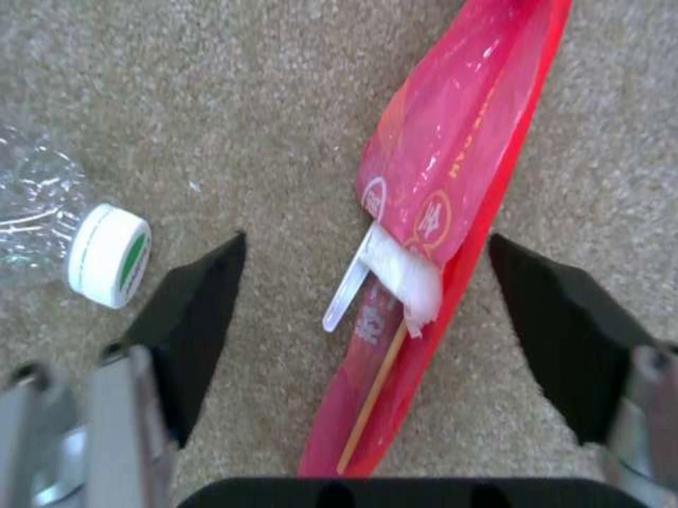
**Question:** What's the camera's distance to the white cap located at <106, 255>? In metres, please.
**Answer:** 0.144m

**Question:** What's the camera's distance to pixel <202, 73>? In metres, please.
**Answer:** 0.172m

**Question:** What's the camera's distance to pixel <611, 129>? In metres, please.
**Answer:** 0.171m

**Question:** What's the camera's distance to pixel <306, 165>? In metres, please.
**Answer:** 0.174m

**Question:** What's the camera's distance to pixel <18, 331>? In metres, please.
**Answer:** 0.180m

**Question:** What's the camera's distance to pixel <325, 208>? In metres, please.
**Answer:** 0.175m

